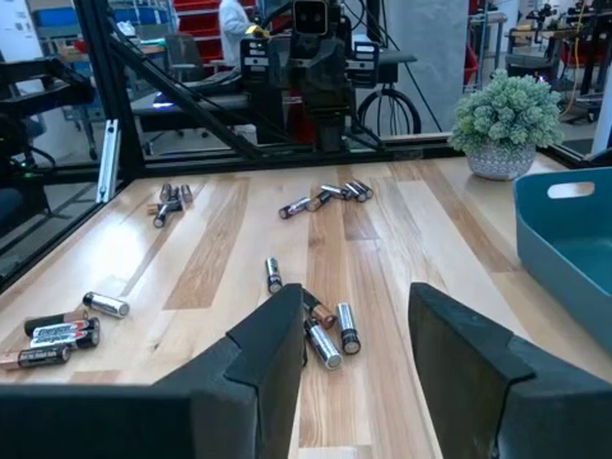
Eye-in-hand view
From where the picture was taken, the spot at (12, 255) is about 50.6 cm away.
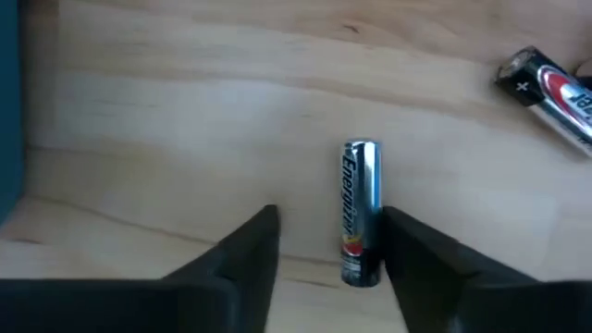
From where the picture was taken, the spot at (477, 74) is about 8.2 cm away.
